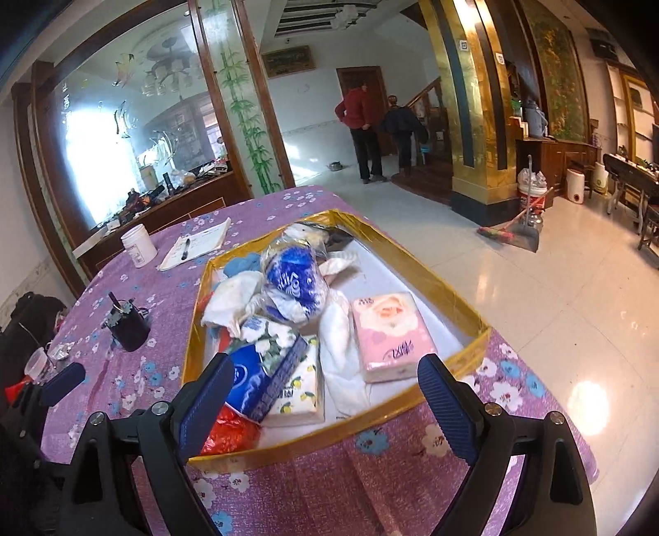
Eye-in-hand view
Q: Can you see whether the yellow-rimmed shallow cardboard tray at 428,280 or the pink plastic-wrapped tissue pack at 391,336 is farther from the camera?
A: yellow-rimmed shallow cardboard tray
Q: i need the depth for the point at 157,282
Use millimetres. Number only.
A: 475
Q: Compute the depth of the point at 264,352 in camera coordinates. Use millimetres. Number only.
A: 170
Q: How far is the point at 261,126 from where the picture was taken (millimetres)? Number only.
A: 1229
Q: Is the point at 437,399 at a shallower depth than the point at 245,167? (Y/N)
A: Y
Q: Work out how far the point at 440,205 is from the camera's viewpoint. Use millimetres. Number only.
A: 2245
